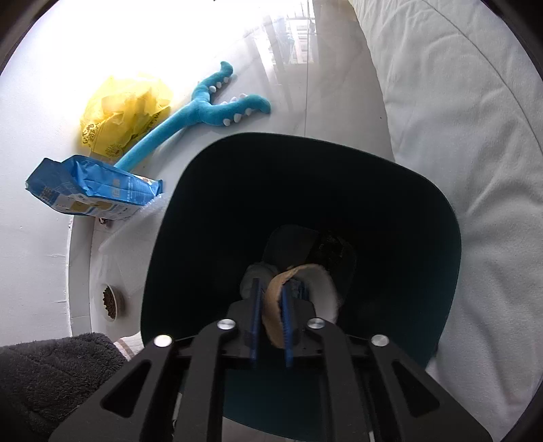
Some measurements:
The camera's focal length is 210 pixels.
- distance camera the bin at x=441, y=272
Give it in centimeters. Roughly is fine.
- 11 cm, roughly.
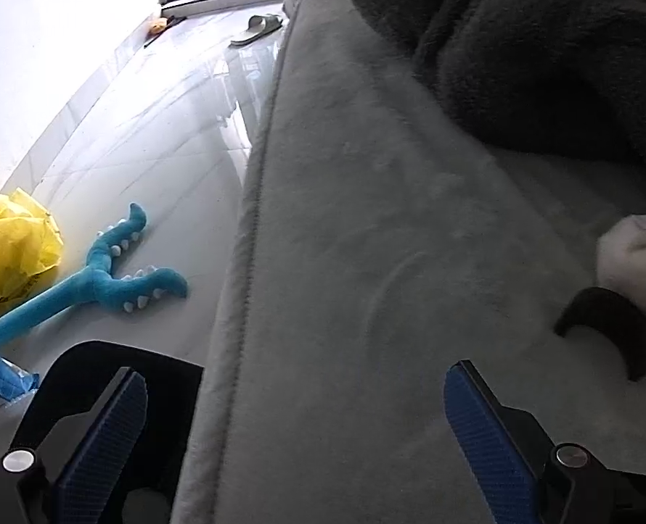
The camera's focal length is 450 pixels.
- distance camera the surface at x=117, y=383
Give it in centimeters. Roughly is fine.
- 10 cm, roughly.
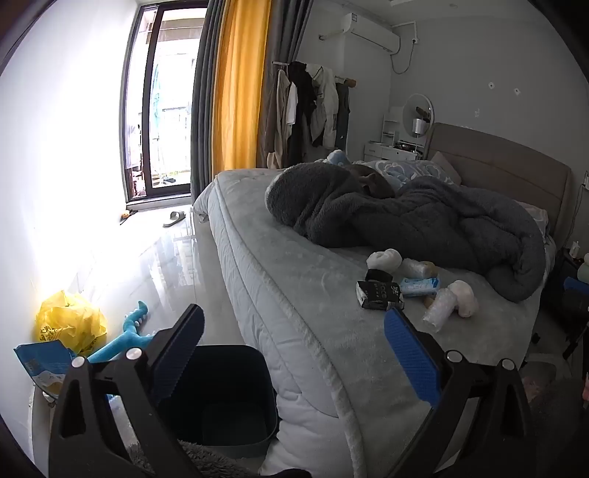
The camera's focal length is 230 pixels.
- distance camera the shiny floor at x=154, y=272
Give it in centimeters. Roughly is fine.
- 105 cm, roughly.
